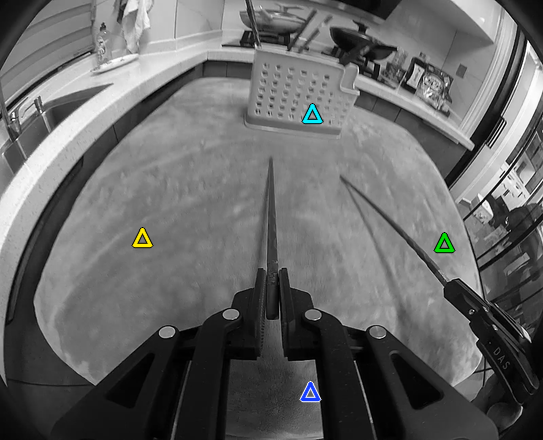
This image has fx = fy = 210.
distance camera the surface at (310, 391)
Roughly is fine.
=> Approx. 14 cm.
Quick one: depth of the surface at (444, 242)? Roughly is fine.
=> Approx. 27 cm.
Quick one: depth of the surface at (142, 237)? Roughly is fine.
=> Approx. 19 cm.
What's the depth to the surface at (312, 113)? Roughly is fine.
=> Approx. 32 cm.
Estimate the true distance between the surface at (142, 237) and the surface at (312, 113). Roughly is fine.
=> Approx. 32 cm.
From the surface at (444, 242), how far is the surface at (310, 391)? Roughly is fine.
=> Approx. 32 cm.
